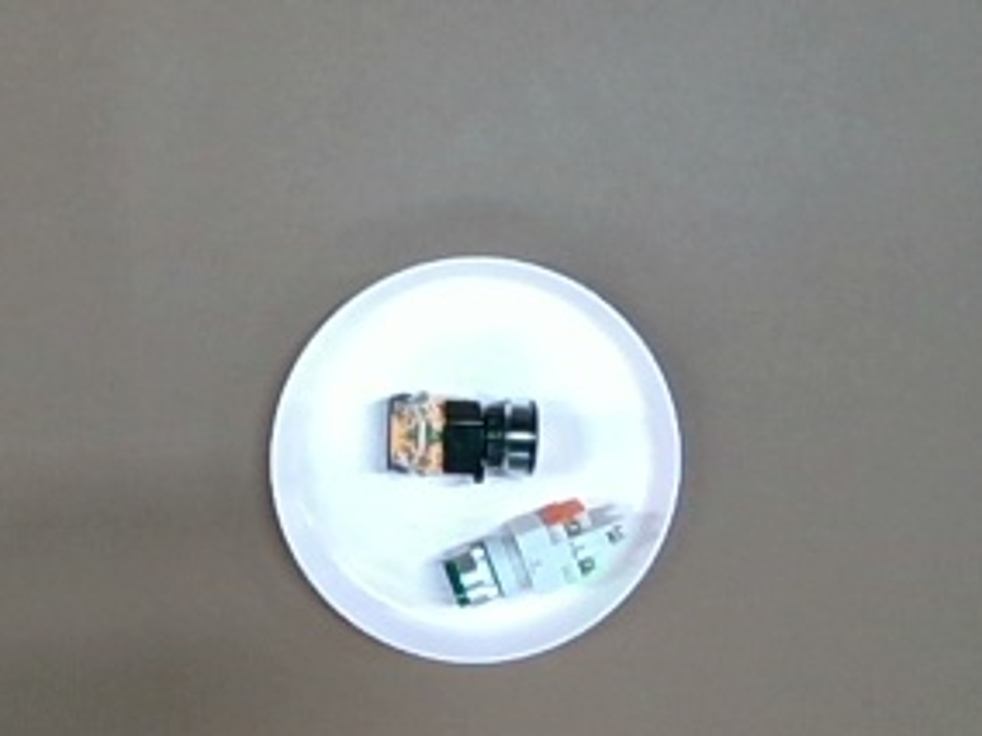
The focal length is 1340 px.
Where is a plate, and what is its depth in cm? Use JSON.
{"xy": [344, 488], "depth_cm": 62.1}
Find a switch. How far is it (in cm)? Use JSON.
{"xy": [458, 433], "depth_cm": 59.9}
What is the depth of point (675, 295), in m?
0.615
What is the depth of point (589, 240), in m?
0.613
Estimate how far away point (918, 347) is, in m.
0.614
